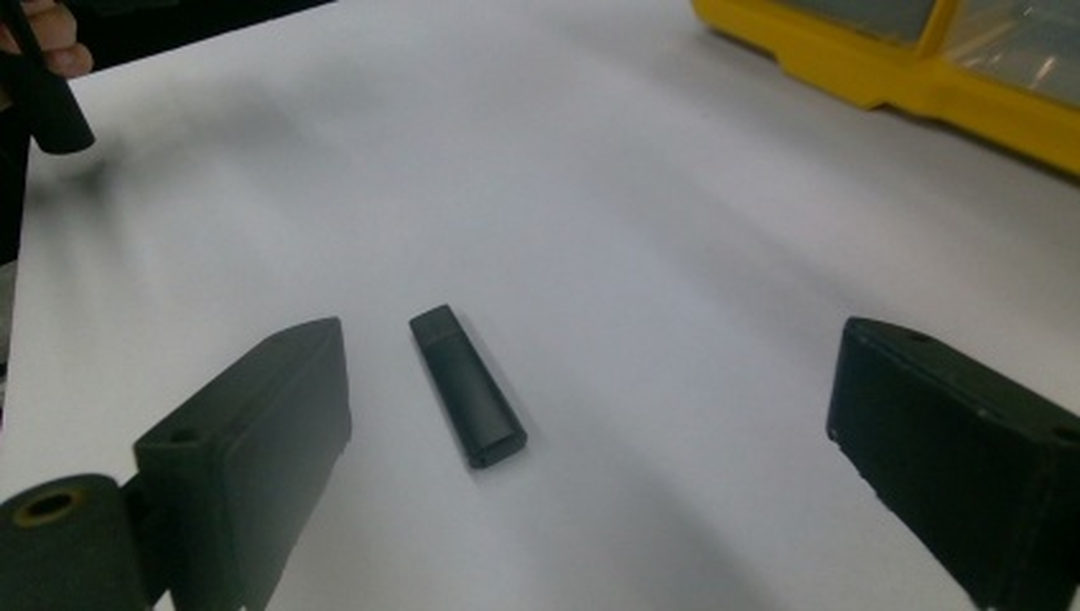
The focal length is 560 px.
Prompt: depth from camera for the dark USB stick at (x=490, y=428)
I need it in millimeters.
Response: 163 mm

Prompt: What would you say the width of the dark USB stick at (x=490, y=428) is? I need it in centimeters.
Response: 1.6 cm

